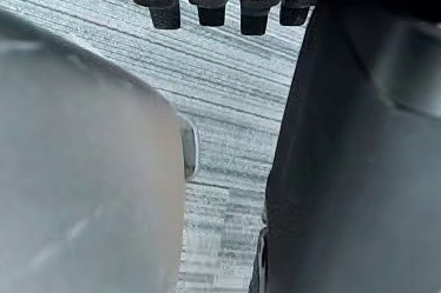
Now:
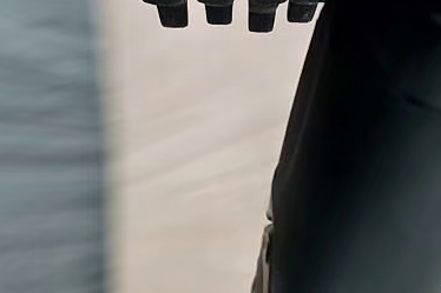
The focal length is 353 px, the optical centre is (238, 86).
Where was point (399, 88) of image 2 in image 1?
on the gripper
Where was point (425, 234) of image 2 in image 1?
on the gripper
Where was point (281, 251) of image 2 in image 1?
on the gripper
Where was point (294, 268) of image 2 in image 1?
on the gripper
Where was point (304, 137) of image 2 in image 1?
on the gripper
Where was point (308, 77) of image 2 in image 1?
on the gripper
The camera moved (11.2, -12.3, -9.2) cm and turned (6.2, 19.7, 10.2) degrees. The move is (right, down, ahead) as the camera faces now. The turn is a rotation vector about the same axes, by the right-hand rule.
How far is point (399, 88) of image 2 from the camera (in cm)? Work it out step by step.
In image 1: it moves with the camera, so can't triangulate
Depth by eye ~ 5.1 cm
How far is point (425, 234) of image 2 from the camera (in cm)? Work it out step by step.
In image 1: it moves with the camera, so can't triangulate
Depth by eye ~ 5.8 cm
